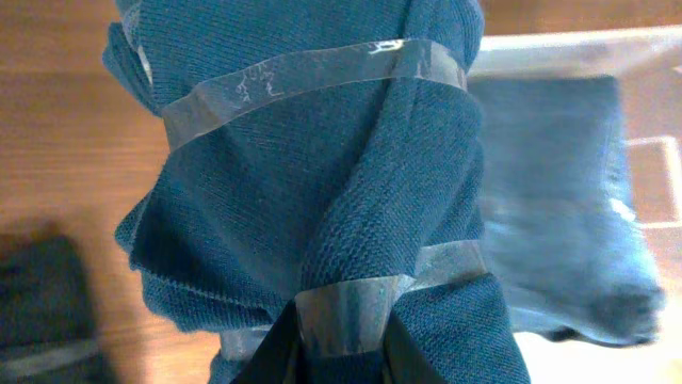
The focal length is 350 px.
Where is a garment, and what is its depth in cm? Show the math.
Location: (569, 259)
Edge pixels: (557, 80), (577, 334)
Span in the image = √((577 - 557)² + (334 - 80)²) = 255 px
True span ≈ 22.6 cm
Distance from the camera = focal length × true span / span in the image = 350 × 22.6 / 255 = 31.0 cm
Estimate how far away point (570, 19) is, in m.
0.453
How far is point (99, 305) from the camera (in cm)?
32.8
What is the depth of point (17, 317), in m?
0.274
